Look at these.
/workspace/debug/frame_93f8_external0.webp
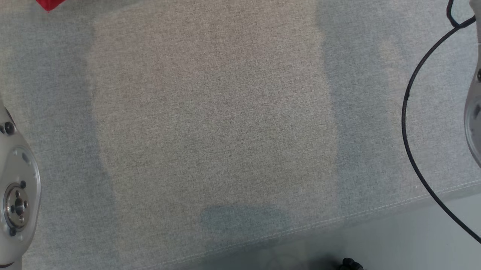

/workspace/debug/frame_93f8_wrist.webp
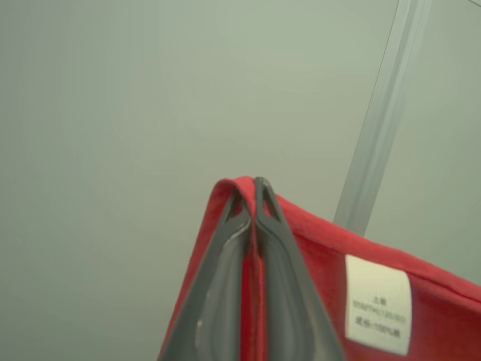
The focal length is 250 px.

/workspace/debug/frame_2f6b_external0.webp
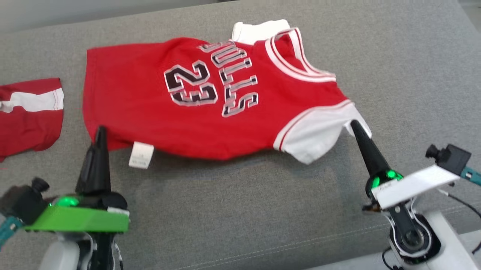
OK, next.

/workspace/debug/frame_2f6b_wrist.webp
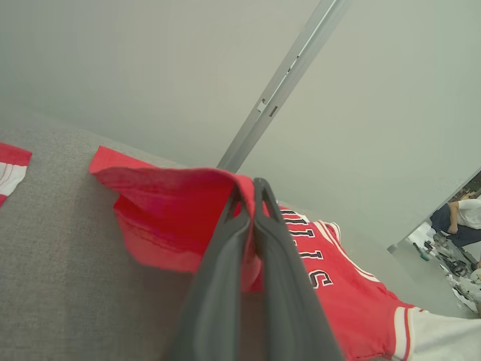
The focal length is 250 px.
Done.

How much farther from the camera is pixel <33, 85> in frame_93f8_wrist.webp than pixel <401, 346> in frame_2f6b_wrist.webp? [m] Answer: 0.095 m
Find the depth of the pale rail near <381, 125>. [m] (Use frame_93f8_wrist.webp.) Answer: 0.446 m
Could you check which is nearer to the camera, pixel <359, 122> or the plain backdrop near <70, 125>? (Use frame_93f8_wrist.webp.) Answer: the plain backdrop near <70, 125>
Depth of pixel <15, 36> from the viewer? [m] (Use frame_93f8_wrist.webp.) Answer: 0.331 m
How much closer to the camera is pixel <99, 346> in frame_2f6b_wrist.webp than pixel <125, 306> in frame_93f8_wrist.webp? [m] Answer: 0.244 m
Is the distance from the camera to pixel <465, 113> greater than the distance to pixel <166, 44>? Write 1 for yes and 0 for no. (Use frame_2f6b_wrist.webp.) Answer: 1
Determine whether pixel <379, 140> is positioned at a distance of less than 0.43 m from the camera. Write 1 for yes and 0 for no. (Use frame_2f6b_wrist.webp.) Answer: 0
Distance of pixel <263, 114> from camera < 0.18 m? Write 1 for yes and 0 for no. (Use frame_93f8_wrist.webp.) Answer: 0
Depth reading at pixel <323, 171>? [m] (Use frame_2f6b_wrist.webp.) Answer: 0.898 m
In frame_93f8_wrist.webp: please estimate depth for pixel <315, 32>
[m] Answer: 0.404 m
